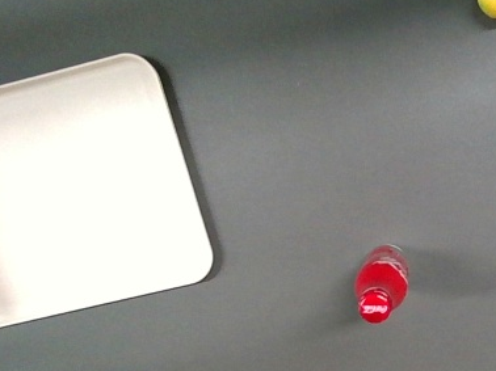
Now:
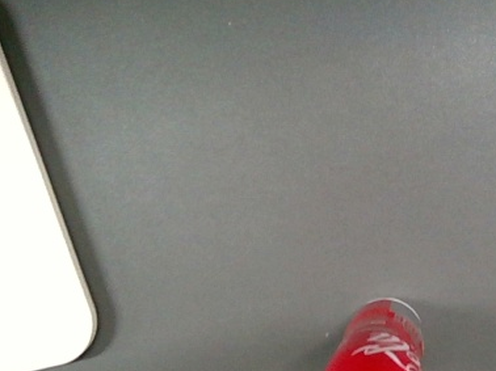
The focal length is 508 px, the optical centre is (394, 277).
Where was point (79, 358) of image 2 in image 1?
[201, 281]
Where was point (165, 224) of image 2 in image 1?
[256, 199]
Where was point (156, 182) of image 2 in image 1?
[252, 174]
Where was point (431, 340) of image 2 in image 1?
[412, 270]
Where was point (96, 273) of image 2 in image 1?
[213, 228]
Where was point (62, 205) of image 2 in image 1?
[194, 187]
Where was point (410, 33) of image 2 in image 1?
[403, 91]
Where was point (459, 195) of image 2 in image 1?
[430, 185]
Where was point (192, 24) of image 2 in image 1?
[276, 82]
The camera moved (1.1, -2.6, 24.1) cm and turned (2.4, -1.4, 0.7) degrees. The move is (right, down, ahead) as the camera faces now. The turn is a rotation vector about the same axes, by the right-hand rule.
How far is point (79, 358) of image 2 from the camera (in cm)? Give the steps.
Match in image 1: (201, 281)
Lens distortion: small
With the camera's turn undone = (201, 281) rotated by (-2.4, 1.4, -0.7) degrees = (215, 304)
Shift in x = 215 − 79 = 136 px
Pixels from centre = 215 − 394 = -179 px
Depth = (focal length × move right − pixels from centre × move ahead) / shift = (508 × 1.1 − (-179) × 24.1) / 136 = (558.8 − (-4313.9)) / 136 = 4872.7 / 136 = 35.8 cm
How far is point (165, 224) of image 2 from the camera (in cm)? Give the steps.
Match in image 1: (256, 199)
Lens distortion: small
With the camera's turn undone = (256, 199) rotated by (-2.4, 1.4, -0.7) degrees = (269, 223)
Shift in x = 269 − 165 = 104 px
Pixels from centre = 269 − 394 = -125 px
Depth = (focal length × move right − pixels from centre × move ahead) / shift = (508 × 1.1 − (-125) × 24.1) / 104 = (558.8 − (-3012.5)) / 104 = 3571.3 / 104 = 34.3 cm
